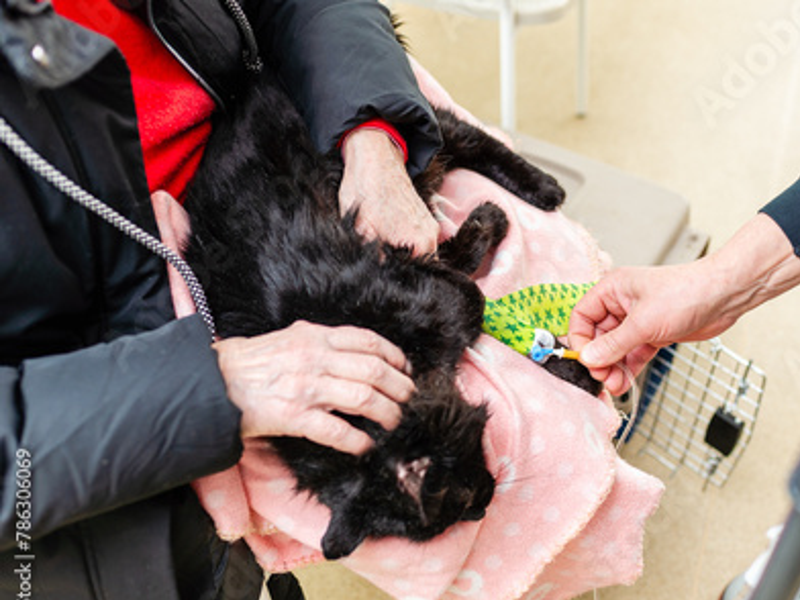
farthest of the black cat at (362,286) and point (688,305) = Point (688,305).
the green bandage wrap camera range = 0.858 m.
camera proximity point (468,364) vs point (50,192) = Point (50,192).
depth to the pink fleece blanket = 0.752 m.
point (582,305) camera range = 0.871 m.
